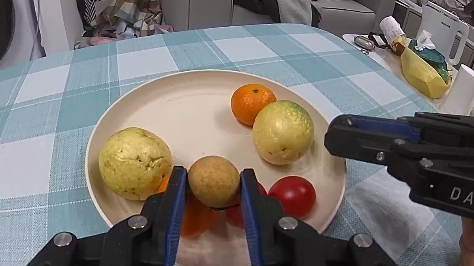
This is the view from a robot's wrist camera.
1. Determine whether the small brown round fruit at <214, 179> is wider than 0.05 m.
no
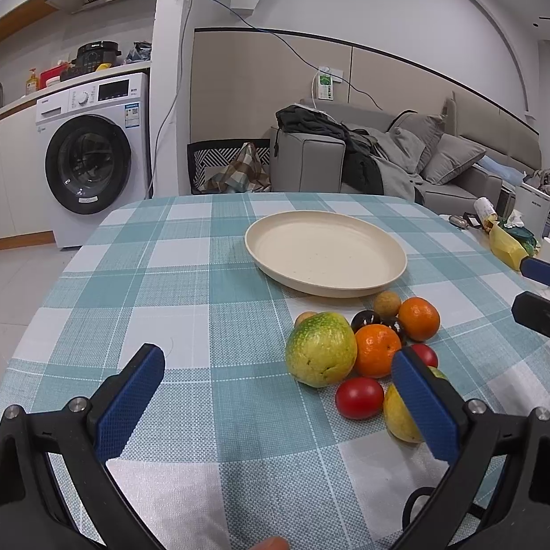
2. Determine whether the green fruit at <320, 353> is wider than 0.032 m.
yes
